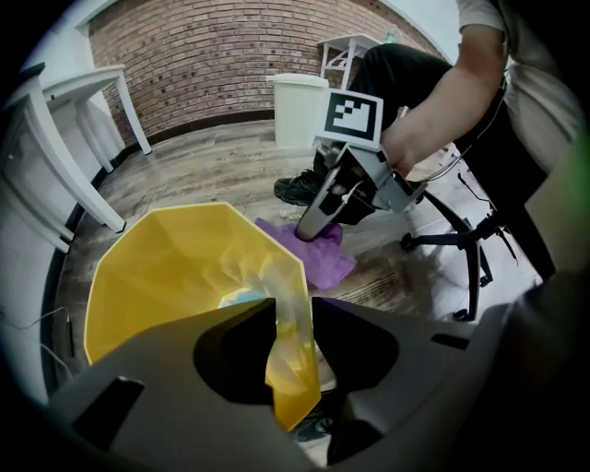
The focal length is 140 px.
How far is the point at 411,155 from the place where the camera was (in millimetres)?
135

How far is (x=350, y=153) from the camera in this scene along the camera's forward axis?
0.125 m

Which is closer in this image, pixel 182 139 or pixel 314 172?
pixel 314 172

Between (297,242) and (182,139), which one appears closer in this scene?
(297,242)

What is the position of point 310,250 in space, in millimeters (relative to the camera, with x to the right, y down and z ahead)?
(21, 25, 189)

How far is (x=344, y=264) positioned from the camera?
19.0cm

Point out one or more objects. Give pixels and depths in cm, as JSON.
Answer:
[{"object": "cloth", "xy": [323, 259], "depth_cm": 19.0}, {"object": "white bin", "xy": [300, 106], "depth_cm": 59.1}]

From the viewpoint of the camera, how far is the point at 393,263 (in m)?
0.433

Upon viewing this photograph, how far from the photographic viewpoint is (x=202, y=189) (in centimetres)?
53.5

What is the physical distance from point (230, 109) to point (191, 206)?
142.1 cm

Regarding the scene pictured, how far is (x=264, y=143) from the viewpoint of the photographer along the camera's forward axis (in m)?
0.809

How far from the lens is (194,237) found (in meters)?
0.133

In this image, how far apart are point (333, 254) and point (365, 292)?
284 mm

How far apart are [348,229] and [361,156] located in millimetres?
396

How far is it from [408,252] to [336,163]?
548 mm

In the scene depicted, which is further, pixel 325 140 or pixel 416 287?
pixel 416 287

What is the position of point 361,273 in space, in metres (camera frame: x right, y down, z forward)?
(0.210, 0.130, 0.405)

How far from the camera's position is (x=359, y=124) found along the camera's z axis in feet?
0.370
